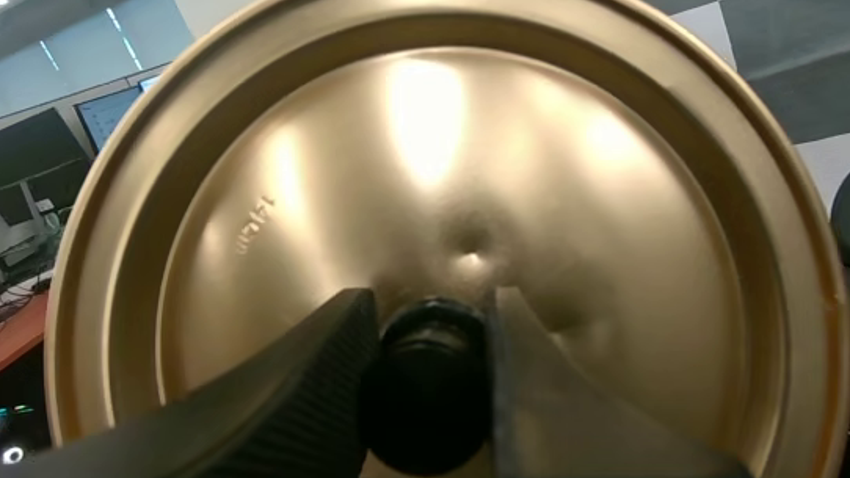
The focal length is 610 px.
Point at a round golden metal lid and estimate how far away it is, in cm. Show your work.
Position in the image: (435, 124)
Opposite edges: (92, 175), (839, 268)
Size in the image = √((839 - 92)² + (268 - 175)²) = 753 px
Real size ≈ 17.6 cm
Depth = focal length × real size / size in the image = 610 × 17.6 / 753 = 14.3 cm
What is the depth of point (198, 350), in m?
0.148
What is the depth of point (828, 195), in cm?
58.9
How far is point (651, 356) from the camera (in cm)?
14.0
